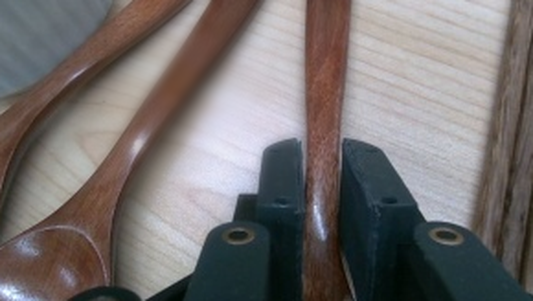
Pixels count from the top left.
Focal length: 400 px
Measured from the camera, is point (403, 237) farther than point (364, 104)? no
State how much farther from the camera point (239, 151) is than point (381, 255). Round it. 5 centimetres
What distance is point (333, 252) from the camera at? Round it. 9 centimetres
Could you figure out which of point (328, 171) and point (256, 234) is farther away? point (328, 171)
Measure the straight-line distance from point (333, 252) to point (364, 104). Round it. 6 centimetres
